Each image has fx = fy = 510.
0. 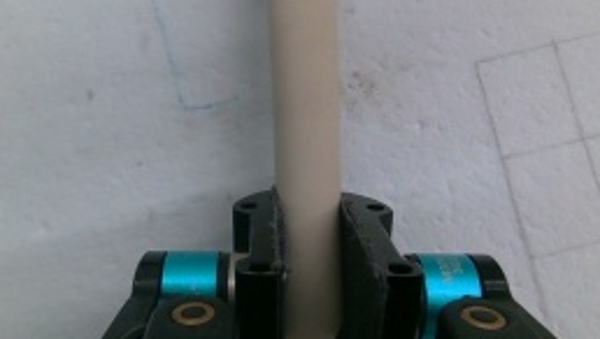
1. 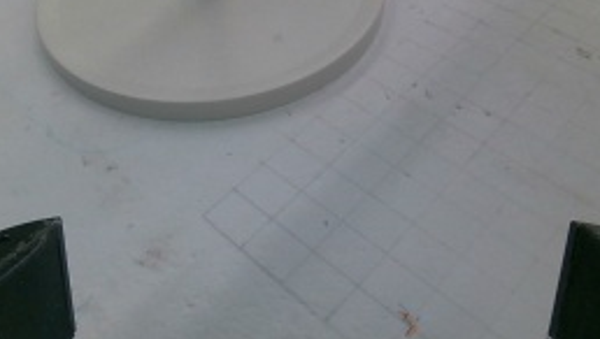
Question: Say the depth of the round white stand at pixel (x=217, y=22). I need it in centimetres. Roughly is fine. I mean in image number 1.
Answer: The distance from the camera to the round white stand at pixel (x=217, y=22) is 29 cm.

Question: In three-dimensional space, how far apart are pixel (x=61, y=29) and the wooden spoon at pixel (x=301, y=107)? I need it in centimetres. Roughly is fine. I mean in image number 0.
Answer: The estimated distance from the wooden spoon at pixel (x=301, y=107) to pixel (x=61, y=29) is 7 cm.

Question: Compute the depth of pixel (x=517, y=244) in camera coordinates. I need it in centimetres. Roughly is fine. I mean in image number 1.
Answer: The distance from the camera to pixel (x=517, y=244) comes out to 22 cm.

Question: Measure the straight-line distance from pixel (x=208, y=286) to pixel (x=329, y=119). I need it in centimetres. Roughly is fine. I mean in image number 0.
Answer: In the real scene, pixel (x=208, y=286) and pixel (x=329, y=119) are separated by 4 cm, point to point.

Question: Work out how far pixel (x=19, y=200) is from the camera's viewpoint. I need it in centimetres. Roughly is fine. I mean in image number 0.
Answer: The depth of pixel (x=19, y=200) is 12 cm.

